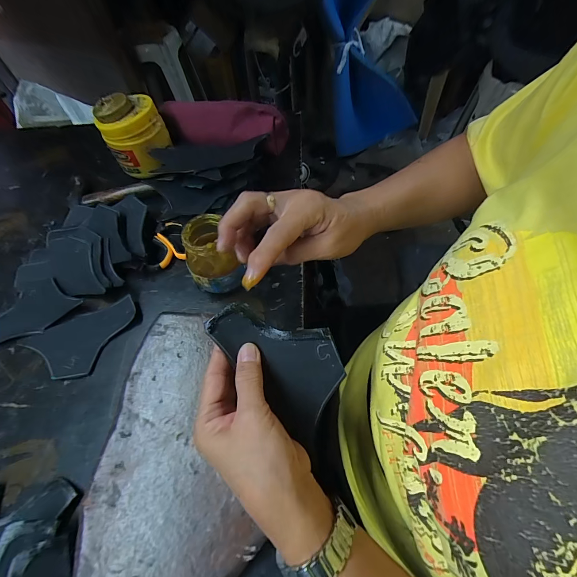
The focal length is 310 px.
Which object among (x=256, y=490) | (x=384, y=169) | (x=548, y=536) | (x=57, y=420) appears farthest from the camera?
(x=384, y=169)

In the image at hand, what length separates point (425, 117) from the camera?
1.469 meters

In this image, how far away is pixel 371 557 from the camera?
0.672ft

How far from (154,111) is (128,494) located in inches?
19.65

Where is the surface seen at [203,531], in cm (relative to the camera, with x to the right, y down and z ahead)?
(-6.9, 19.7, 24.9)

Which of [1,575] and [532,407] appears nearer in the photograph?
[532,407]

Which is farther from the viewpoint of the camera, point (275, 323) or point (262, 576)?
point (275, 323)

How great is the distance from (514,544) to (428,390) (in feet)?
0.274

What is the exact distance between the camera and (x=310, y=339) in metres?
0.248

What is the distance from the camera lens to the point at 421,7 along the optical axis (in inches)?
51.98

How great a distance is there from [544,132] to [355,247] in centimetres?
15.2

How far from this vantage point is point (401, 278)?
670mm

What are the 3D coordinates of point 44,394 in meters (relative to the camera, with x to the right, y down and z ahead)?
(-0.272, 0.118, 0.343)

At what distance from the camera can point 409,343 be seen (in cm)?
26.6

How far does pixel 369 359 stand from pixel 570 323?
0.721ft

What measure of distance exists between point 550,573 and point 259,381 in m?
0.172

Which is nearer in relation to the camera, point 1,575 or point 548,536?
point 548,536

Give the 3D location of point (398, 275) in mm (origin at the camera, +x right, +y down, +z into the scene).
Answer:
(240, -29, 671)

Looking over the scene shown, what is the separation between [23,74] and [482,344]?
2.228m

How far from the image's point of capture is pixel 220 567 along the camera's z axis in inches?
9.29

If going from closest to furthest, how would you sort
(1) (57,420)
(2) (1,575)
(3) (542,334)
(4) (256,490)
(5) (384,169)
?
(3) (542,334) < (4) (256,490) < (2) (1,575) < (1) (57,420) < (5) (384,169)

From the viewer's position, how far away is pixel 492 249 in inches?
7.77

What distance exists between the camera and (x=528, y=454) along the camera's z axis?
14.0cm
